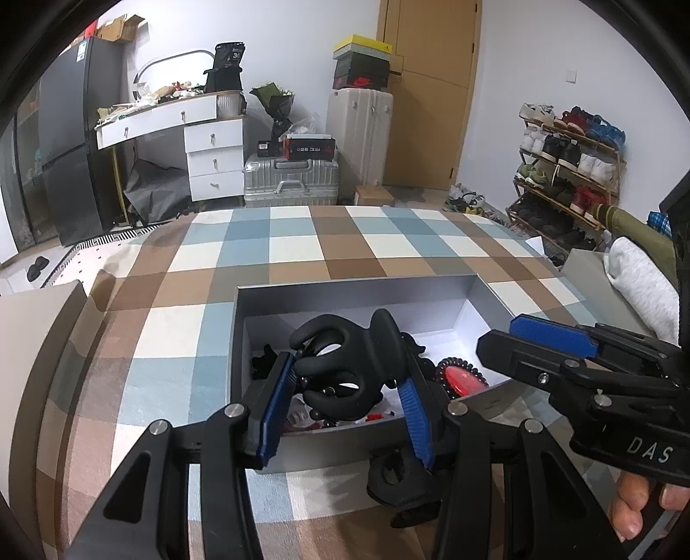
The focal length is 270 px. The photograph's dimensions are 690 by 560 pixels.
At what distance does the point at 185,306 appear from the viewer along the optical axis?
22.3 cm

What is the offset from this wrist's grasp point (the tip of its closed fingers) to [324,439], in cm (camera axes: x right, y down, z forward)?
(-0.8, 2.5, -3.2)

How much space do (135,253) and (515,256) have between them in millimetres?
584

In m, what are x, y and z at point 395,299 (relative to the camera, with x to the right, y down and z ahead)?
(0.036, 0.003, 0.190)

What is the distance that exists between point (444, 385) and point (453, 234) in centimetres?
31.4

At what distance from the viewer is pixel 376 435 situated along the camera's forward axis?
0.108 meters

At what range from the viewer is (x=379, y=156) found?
138.4 centimetres

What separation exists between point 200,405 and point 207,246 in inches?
8.84

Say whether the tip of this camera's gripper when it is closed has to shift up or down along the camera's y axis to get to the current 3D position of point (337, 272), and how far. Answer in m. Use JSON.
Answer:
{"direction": "up", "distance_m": 0.058}

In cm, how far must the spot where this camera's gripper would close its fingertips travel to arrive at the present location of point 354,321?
6.6

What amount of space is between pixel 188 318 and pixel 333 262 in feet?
0.554

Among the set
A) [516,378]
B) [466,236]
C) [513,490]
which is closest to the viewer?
[513,490]

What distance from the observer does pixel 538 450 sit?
5.1 centimetres

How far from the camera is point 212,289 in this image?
0.247m

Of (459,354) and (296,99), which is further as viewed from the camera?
(296,99)

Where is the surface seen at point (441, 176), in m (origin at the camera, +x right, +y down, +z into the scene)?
(0.845, -1.037, 2.068)

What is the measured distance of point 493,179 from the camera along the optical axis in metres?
1.684

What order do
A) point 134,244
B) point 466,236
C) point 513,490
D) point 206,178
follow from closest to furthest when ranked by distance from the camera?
point 513,490, point 134,244, point 466,236, point 206,178

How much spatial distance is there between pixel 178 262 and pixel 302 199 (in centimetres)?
105.8

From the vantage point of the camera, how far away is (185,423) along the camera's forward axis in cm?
13.8

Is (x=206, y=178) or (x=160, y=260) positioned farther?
(x=206, y=178)

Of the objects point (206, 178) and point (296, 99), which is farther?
point (296, 99)

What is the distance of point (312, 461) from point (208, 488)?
8.7 centimetres

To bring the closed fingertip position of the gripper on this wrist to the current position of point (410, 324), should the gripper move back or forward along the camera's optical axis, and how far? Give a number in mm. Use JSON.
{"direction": "forward", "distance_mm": 81}

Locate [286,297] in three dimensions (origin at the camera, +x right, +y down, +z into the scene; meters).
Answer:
(-0.037, 0.002, 0.166)

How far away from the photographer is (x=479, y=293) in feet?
0.636

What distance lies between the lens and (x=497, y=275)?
32.4cm
